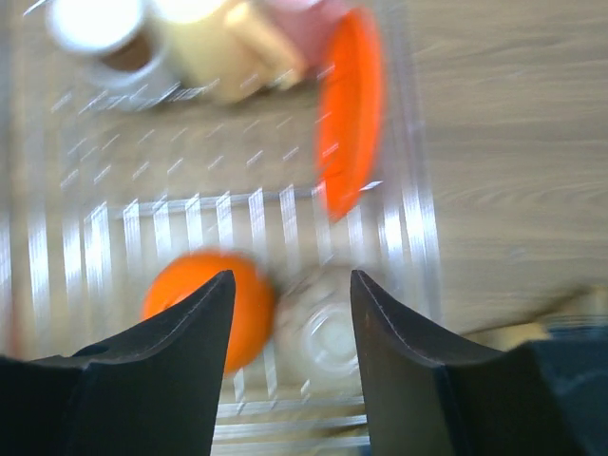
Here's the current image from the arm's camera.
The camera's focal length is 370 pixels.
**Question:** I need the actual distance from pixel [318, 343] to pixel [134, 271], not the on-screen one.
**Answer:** The distance separating pixel [318, 343] and pixel [134, 271] is roughly 21.2 centimetres.

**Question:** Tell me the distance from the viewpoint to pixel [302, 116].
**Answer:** Pixel [302, 116] has a depth from the camera of 37.9 centimetres.

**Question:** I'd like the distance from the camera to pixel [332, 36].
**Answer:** The estimated depth of pixel [332, 36] from the camera is 29.2 centimetres.

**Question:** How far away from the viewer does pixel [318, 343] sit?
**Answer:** Pixel [318, 343] has a depth from the camera of 27.9 centimetres.

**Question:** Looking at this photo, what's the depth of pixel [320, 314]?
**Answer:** By my estimate, pixel [320, 314] is 28.0 centimetres from the camera.

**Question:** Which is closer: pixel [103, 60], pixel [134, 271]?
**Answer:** From the camera's viewpoint, the closer of pixel [103, 60] and pixel [134, 271] is pixel [103, 60].

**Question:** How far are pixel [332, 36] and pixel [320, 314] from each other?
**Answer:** The distance from pixel [332, 36] to pixel [320, 314] is 21.6 centimetres.

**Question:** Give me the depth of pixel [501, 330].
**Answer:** The camera is separated from pixel [501, 330] by 33.9 centimetres.

